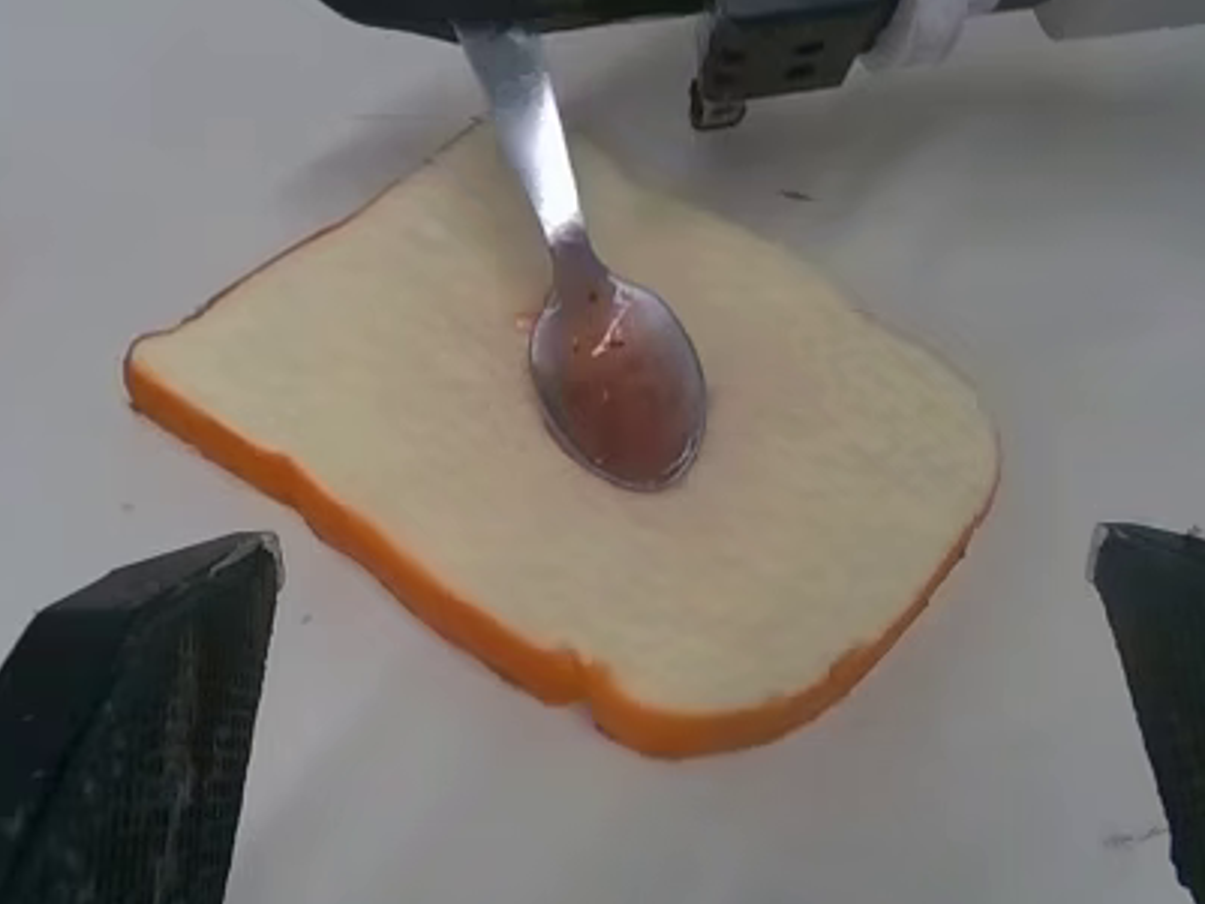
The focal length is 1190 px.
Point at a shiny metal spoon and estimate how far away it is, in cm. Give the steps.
Location: (614, 364)
Opposite edges: (502, 29), (655, 488)
Apparent size = √((655 − 502)² + (488 − 29)²) = 484 px
Physical size ≈ 9.6 cm
Depth = focal length × physical size ÷ apparent size = 1190 × 9.6 ÷ 484 = 23.6 cm
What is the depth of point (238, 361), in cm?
23.6
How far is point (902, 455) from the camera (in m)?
0.225
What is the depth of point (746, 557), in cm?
20.9
